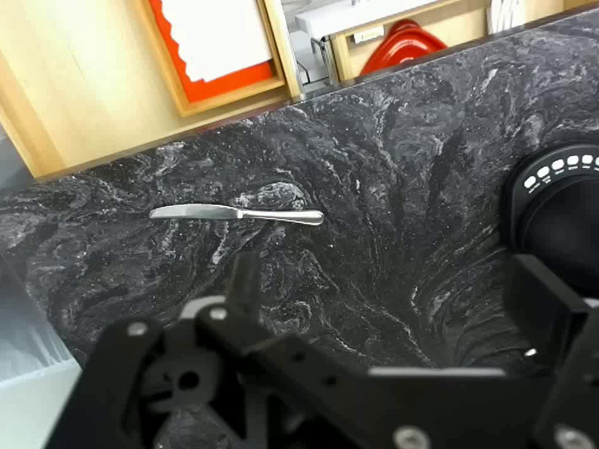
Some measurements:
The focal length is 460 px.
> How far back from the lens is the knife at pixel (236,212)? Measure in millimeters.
608 millimeters
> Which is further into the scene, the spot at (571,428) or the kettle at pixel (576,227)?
the kettle at pixel (576,227)
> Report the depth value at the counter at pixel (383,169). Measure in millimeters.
614 millimeters
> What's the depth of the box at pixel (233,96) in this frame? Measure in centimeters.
65.0 centimeters
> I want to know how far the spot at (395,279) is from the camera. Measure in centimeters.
70.1 centimeters
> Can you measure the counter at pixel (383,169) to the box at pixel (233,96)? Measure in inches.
9.3 inches
